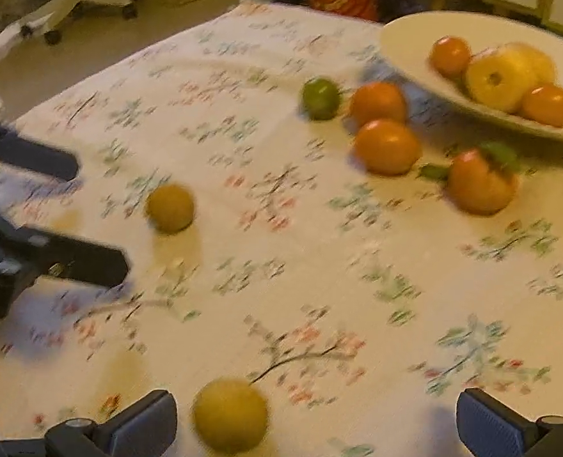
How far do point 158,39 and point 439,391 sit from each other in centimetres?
151.3

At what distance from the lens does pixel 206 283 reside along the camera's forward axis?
22.0cm

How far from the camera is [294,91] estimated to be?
1.165 feet

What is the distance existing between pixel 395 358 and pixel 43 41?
1.941 metres

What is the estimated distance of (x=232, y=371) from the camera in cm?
18.5

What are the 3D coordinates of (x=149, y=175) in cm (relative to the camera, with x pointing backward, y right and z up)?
(-28.6, -8.2, 3.4)

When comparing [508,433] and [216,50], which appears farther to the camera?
[216,50]

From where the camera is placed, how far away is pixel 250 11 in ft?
1.669

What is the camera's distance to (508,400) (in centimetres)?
16.1

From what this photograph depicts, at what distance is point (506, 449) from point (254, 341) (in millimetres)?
122

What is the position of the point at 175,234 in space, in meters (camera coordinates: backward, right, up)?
(-0.246, -0.056, -0.002)

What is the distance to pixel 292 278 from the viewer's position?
220 millimetres

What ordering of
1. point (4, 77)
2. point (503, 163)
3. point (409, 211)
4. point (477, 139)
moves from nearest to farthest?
1. point (503, 163)
2. point (409, 211)
3. point (477, 139)
4. point (4, 77)

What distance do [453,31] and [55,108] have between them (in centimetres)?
34.6

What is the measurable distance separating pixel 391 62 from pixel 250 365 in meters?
0.213

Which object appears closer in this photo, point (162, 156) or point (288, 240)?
point (288, 240)

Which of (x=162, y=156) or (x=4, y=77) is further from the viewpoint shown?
(x=4, y=77)

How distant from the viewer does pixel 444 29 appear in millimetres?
375

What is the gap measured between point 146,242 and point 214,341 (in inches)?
2.95

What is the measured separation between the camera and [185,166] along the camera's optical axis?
29.1cm

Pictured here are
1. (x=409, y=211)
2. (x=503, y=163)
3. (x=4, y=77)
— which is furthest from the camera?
(x=4, y=77)

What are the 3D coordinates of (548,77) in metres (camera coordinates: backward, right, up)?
(-0.309, 0.199, 0.121)

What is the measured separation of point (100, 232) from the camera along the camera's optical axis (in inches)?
9.88
